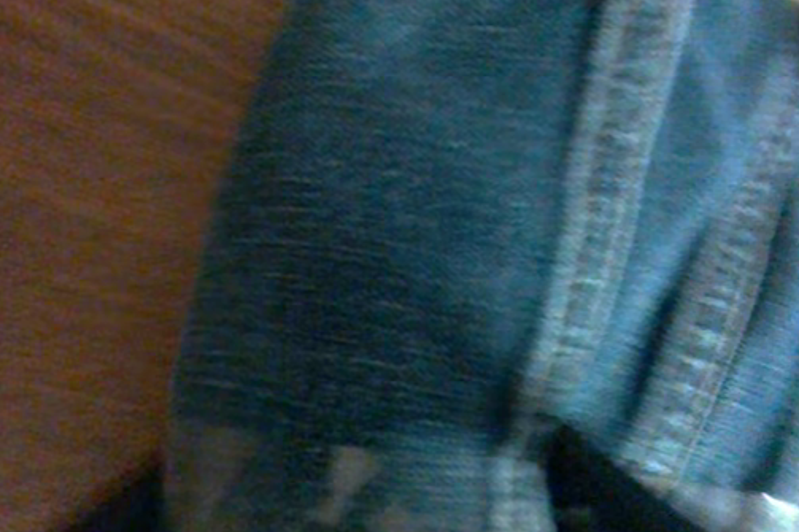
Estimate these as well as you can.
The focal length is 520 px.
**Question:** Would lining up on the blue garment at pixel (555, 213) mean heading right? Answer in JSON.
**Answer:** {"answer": true}

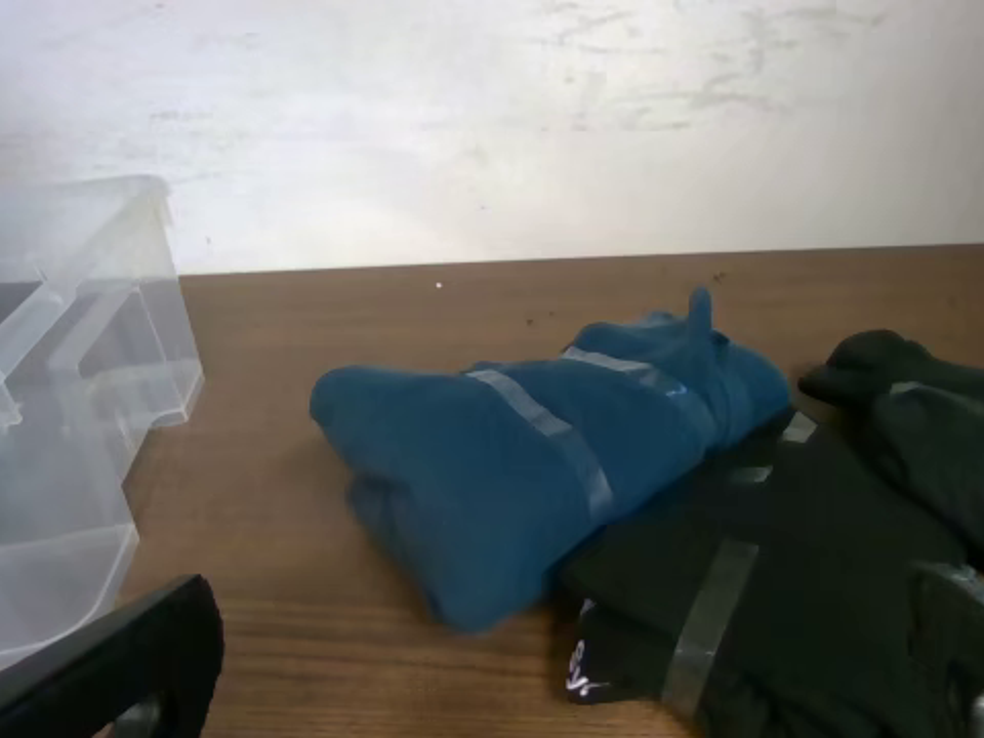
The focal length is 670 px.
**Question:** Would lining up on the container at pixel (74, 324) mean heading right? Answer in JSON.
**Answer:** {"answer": false}

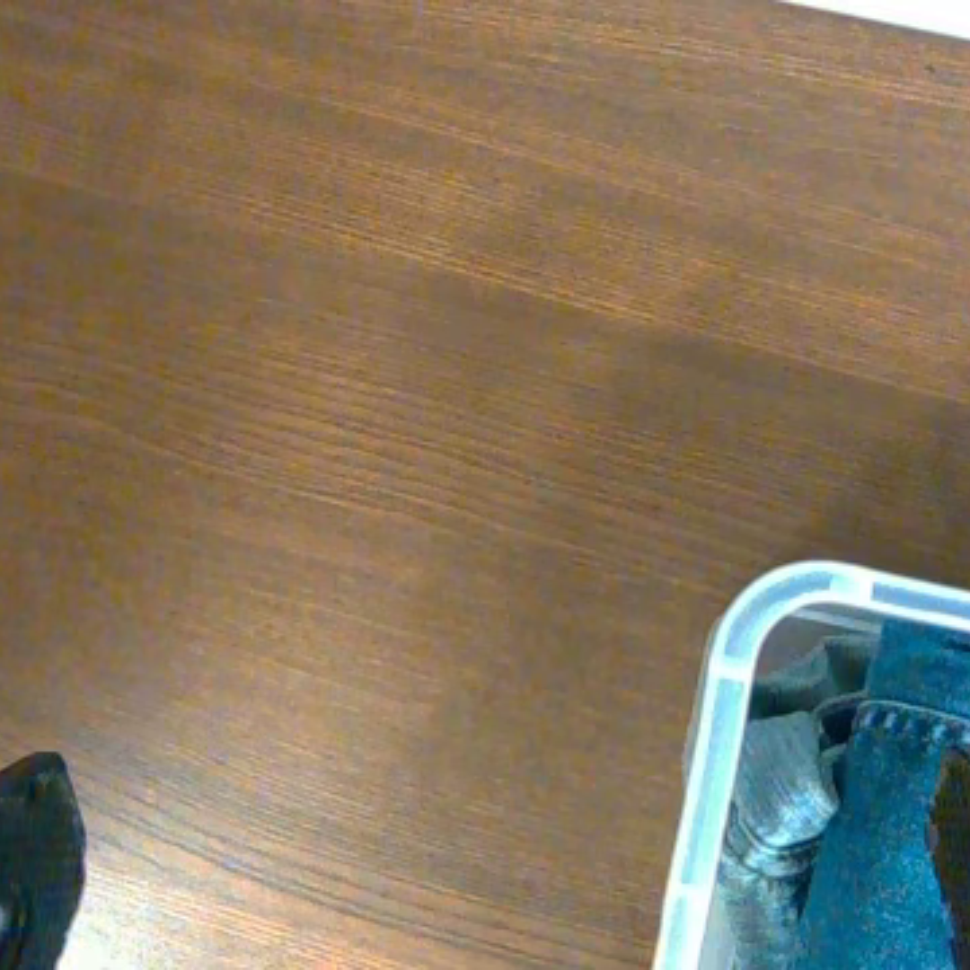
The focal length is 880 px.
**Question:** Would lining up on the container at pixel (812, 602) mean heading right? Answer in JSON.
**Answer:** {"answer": true}

